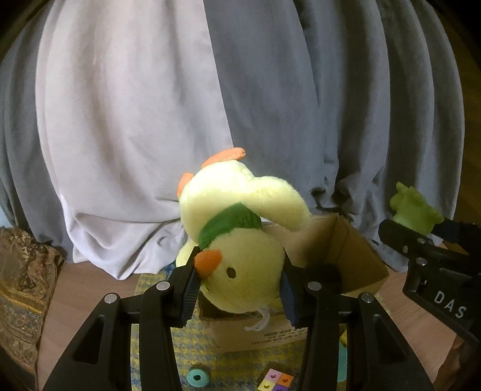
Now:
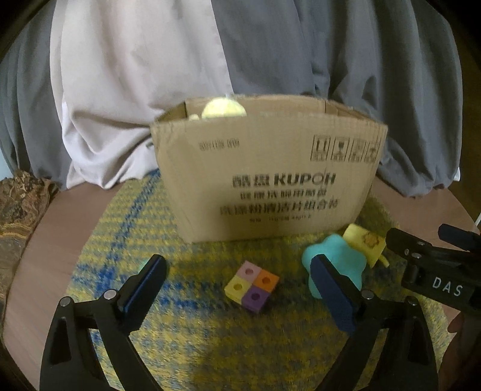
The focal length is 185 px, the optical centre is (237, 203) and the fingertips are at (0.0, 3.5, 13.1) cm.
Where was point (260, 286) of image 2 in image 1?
[281, 384]
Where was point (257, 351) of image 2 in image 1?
out of view
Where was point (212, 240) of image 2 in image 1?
[241, 350]
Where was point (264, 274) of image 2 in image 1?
[283, 376]
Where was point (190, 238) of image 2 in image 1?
[224, 352]
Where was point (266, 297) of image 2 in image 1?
[286, 389]
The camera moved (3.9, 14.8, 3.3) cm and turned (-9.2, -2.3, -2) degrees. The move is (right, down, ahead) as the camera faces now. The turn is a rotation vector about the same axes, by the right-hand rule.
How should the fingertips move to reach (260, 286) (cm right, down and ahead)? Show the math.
Match in image 1: (281, 384)
Lens distortion: too large to triangulate
Depth by eye ≈ 16.2 cm
Right of the camera ≈ 2.2 cm
Down from the camera ≈ 7.9 cm
From the fingertips = (right, down, depth) - fingertips = (2.2, 7.9, 16.2) - (0.0, 3.5, 13.1) = (2.2, 4.4, 3.1) cm
Between the fingers? no
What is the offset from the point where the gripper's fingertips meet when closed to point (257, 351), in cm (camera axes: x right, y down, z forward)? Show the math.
Match in image 1: out of view, so can't triangulate
Depth by eye ≈ 12.7 cm
Right of the camera ≈ 1.8 cm
Down from the camera ≈ 13.2 cm
From the fingertips = (right, down, depth) - fingertips = (1.8, 13.2, 12.7) - (0.0, 3.5, 13.1) = (1.8, 9.7, -0.4) cm
Between the fingers? no
